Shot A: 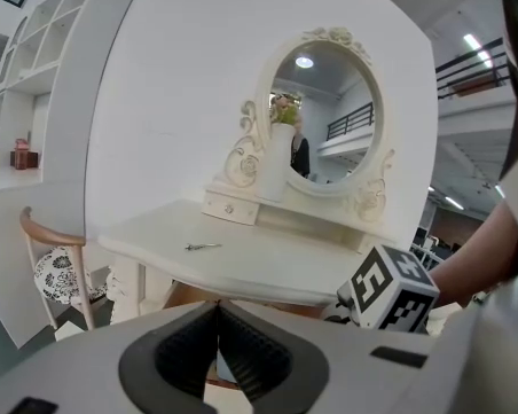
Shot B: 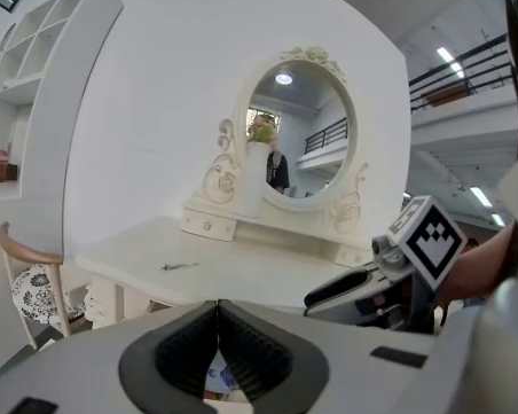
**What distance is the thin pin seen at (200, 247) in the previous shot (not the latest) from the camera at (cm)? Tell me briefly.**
Somewhere near 30.0 centimetres.

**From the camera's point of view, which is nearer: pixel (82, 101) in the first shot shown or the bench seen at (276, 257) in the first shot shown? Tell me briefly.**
The bench seen at (276, 257) in the first shot shown is nearer the lens.

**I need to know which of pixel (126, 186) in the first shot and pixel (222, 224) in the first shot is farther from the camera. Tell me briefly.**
Pixel (126, 186) in the first shot.

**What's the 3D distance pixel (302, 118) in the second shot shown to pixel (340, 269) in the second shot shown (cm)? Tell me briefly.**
About 60.4 centimetres, straight-line.

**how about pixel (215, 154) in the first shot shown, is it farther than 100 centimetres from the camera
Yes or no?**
No.

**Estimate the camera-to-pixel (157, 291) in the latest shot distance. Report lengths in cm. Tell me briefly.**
It's about 21.2 centimetres away.

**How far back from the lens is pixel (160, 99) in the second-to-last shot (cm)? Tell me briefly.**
The depth is 57.7 centimetres.

